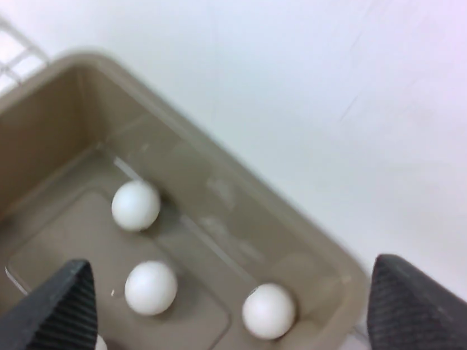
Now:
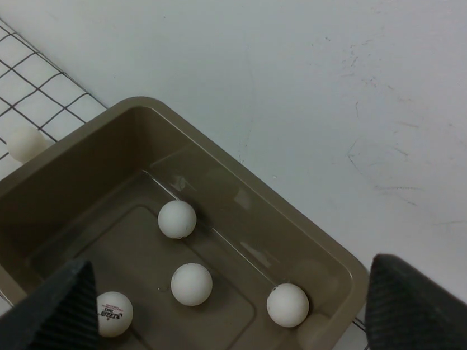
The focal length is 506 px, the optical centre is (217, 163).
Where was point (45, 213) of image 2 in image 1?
out of view
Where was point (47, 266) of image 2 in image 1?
out of view
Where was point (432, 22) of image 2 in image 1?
out of view
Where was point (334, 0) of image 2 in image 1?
out of view
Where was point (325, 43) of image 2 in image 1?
out of view
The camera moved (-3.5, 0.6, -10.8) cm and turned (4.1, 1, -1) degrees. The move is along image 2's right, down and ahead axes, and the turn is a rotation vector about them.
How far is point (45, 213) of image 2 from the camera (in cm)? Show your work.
Match in image 1: out of view, so can't triangulate
Estimated depth ≈ 51.1 cm
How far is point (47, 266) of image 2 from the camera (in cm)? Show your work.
Match in image 1: out of view, so can't triangulate
Estimated depth ≈ 51.6 cm
